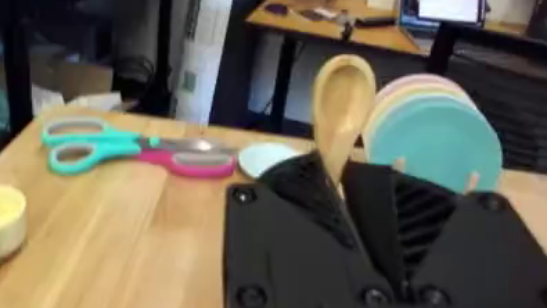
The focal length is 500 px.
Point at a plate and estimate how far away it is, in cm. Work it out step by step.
Pixel: (434, 132)
Edge pixels: (383, 121), (501, 161)
Size in the image = sqrt((501 - 383)^2 + (161 - 121)^2) = 125 px
True size ≈ 10.9 cm
Distance = focal length * true size / size in the image = 500 * 10.9 / 125 = 43.6 cm
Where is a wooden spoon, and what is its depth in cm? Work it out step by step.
Pixel: (345, 86)
Edge pixels: (311, 104), (363, 128)
Size in the image = sqrt((363 - 311)^2 + (128 - 104)^2) = 57 px
True size ≈ 2.2 cm
Distance = focal length * true size / size in the image = 500 * 2.2 / 57 = 19.3 cm
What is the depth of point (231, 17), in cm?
200.3
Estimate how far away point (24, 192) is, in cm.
47.5
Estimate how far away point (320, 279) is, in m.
0.130
